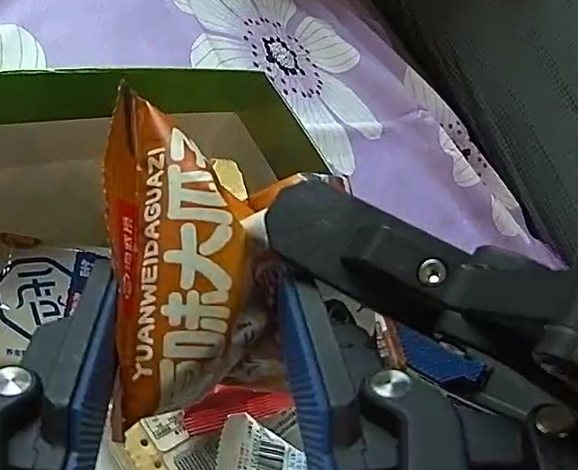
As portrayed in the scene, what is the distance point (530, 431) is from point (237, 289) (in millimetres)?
69

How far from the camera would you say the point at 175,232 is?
4.64 inches

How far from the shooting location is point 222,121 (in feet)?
1.062

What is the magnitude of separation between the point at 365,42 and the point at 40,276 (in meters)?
0.489

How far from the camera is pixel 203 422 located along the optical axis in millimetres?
220

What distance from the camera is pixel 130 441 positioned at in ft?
0.677

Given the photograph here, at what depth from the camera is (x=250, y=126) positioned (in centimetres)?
32.0

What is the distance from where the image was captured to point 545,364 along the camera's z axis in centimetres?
7.3

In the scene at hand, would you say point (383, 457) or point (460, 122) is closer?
point (383, 457)

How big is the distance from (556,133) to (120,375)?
2.218 feet

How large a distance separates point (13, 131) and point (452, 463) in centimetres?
22.9

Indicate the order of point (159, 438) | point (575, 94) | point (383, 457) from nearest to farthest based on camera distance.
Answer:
point (383, 457), point (159, 438), point (575, 94)

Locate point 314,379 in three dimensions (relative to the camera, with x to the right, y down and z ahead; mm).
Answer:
(4, 23, 86)

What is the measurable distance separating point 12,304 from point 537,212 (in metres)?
0.636

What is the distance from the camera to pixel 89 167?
0.280 metres

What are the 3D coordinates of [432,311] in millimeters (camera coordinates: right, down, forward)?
(27, 15, 100)

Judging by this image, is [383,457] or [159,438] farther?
[159,438]

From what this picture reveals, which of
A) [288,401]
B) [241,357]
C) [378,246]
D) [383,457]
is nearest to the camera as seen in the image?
[383,457]

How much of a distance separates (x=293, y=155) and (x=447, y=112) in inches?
15.88

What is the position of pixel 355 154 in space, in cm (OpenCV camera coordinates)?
(5.8, -6.9, 47.5)

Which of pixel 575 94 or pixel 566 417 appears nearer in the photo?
pixel 566 417

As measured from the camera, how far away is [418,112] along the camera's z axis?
564 mm

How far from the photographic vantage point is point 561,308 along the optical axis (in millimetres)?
73
